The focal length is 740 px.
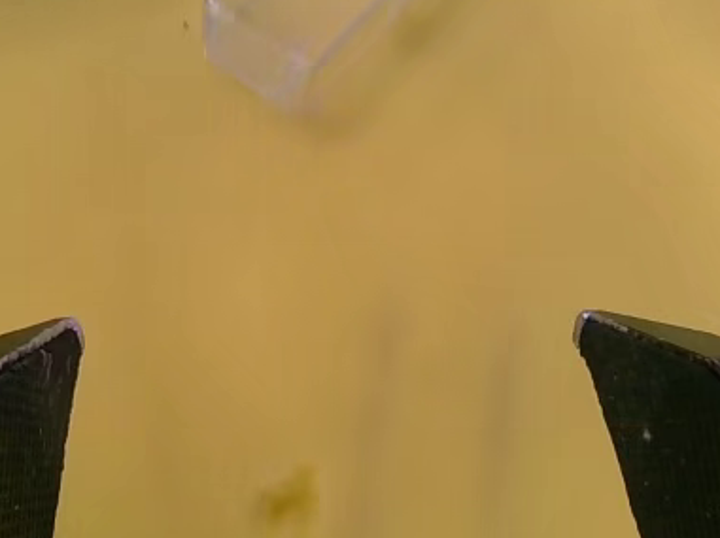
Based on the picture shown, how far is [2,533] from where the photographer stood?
68 mm

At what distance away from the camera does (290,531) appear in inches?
6.07

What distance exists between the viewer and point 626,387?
96 millimetres

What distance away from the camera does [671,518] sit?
0.281ft

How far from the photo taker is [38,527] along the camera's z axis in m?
0.080

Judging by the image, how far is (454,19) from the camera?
215mm

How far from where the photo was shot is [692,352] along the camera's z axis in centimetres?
8.3

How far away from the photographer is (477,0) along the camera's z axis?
21.9cm

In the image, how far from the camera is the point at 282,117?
0.627 feet
